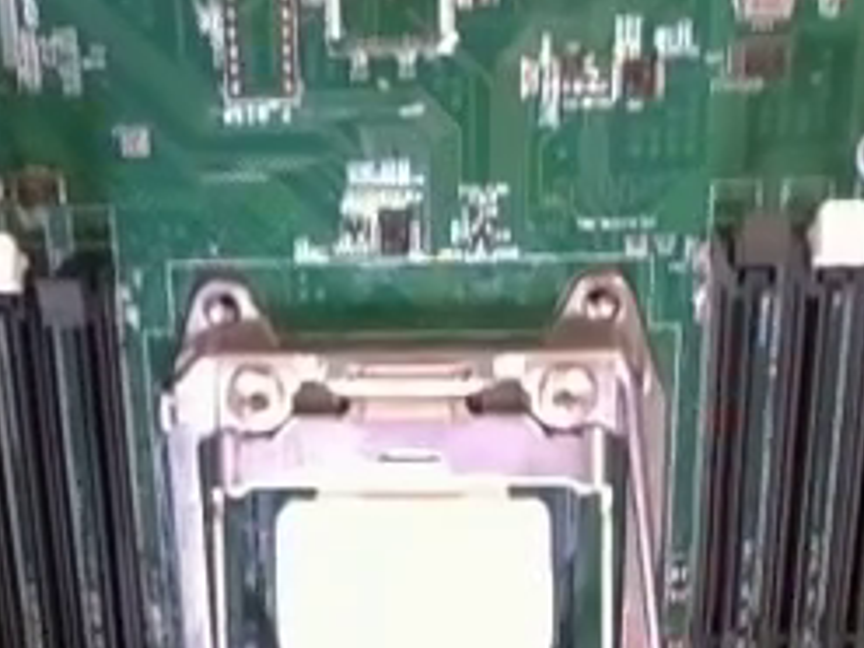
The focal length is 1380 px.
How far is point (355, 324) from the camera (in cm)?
20.8
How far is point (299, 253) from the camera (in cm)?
20.5
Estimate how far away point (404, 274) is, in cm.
20.5
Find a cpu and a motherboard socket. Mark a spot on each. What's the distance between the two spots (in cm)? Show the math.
Cpu: pixel (407, 576), depth ≈ 21.2 cm
Motherboard socket: pixel (407, 394), depth ≈ 20.5 cm
Offset in the image plane ≈ 2.8 cm
Depth offset = 21.2 − 20.5 = 0.7 cm
Distance = √(offset in the image plane² + depth offset²) = √(2.8² + 0.7²) = 2.9 cm
